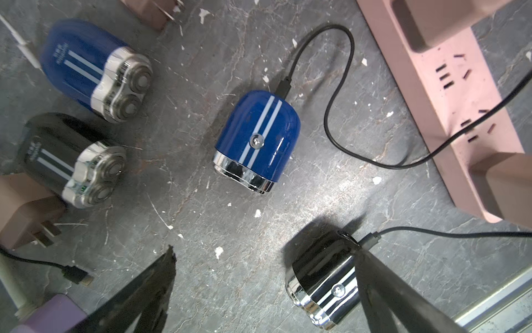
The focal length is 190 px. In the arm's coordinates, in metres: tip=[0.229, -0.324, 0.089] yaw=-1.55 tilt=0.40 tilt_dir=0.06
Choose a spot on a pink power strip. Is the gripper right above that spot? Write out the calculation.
Pink power strip: at (444, 79)
Going straight down, the gripper lands at: (266, 211)
Gap right in the image ≈ 0.128 m
Gap up in the image ≈ 0.100 m
Image right, in the arm's axes = (cos(yaw), sin(yaw)) = (cos(-1.55), sin(-1.55)) = (0.021, -1.000)
Image up, in the arm's axes = (-sin(yaw), cos(yaw)) = (1.000, 0.021)
Move = gap right * image right + gap up * image up = 0.128 * (0.021, -1.000) + 0.100 * (1.000, 0.021) = (0.103, -0.126) m
New position = tip + move = (0.229, -0.324) + (0.103, -0.126) = (0.332, -0.450) m
Distance to move = sqrt(0.103^2 + (-0.126)^2) = 0.163 m
Lined up (within 0.02 m)? 0.163 >= 0.02, so no
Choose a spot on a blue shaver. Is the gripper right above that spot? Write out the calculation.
Blue shaver: at (91, 65)
Going straight down, the gripper lands at: (266, 211)
Gap right in the image ≈ -0.121 m
Gap up in the image ≈ 0.110 m
Image right, in the arm's axes = (cos(yaw), sin(yaw)) = (cos(-1.55), sin(-1.55)) = (0.021, -1.000)
Image up, in the arm's axes = (-sin(yaw), cos(yaw)) = (1.000, 0.021)
Move = gap right * image right + gap up * image up = -0.121 * (0.021, -1.000) + 0.110 * (1.000, 0.021) = (0.107, 0.123) m
New position = tip + move = (0.229, -0.324) + (0.107, 0.123) = (0.336, -0.201) m
Distance to move = sqrt(0.107^2 + 0.123^2) = 0.163 m
Lined up (within 0.02 m)? 0.163 >= 0.02, so no
